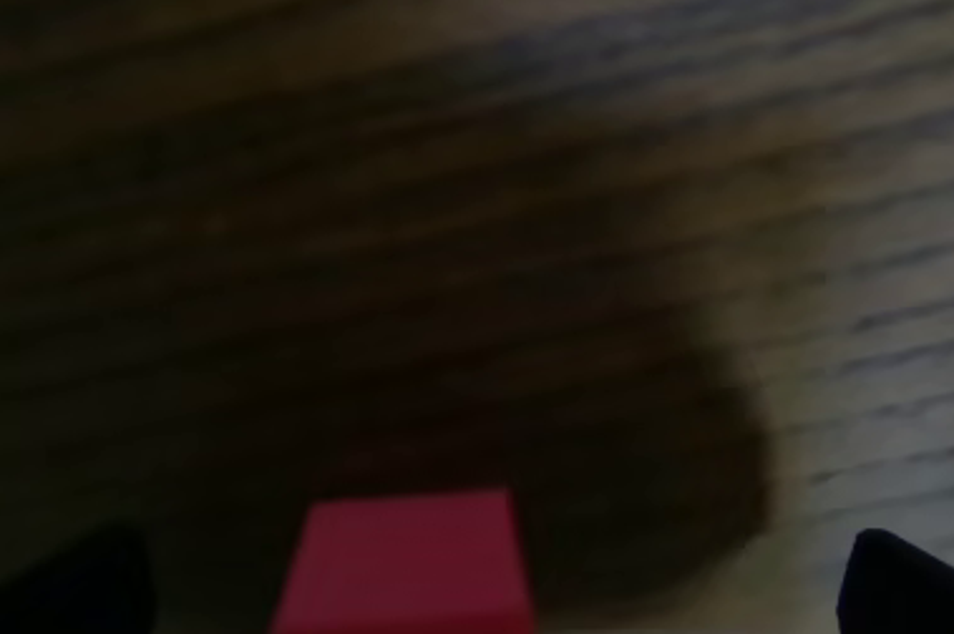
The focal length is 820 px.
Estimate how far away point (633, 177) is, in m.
0.097
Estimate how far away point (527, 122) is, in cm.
9.5
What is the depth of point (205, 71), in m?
0.092
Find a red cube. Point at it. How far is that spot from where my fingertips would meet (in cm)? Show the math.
Where the fingertips would meet: at (487, 580), depth ≈ 9.6 cm
Red cube: at (404, 610), depth ≈ 8.0 cm
Forward = object depth − fingertip depth = 8.0 − 9.6 = -1.6 cm
Right of the fingertips ≈ -0.8 cm
Down from the fingertips ≈ -0.3 cm
Distance = √(forward² + right² + down²) = √((-1.6)² + (-0.8)² + (-0.3)²) = 1.8 cm
